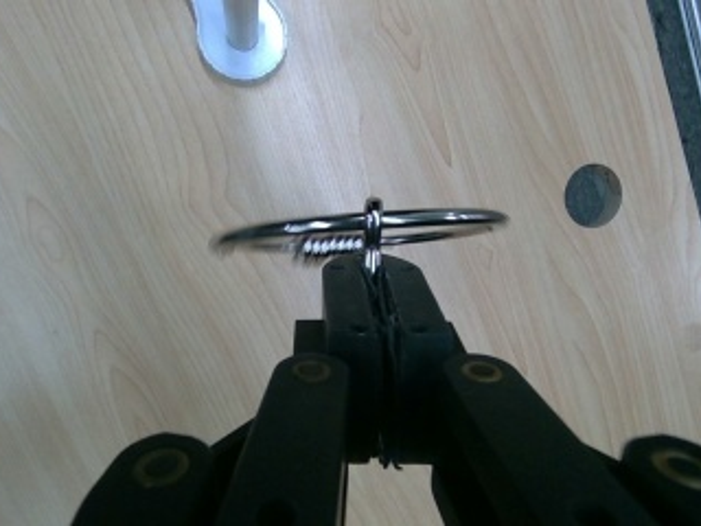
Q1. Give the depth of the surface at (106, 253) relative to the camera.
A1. 31.1 cm

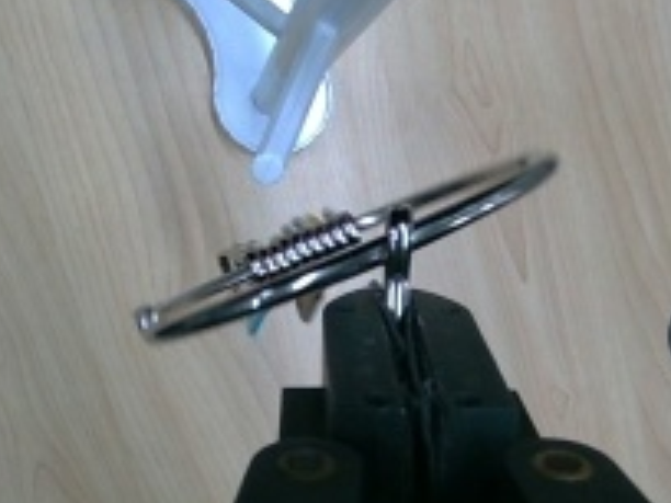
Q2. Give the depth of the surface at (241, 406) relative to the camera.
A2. 37.2 cm

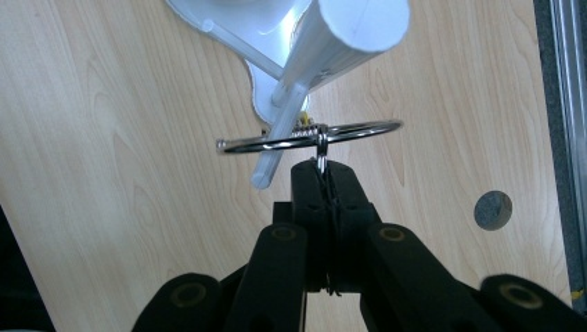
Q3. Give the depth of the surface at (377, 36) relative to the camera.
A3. 6.2 cm

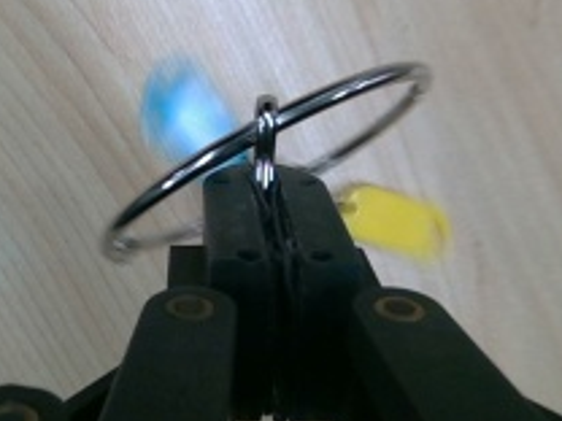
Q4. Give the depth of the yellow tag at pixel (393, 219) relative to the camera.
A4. 23.7 cm

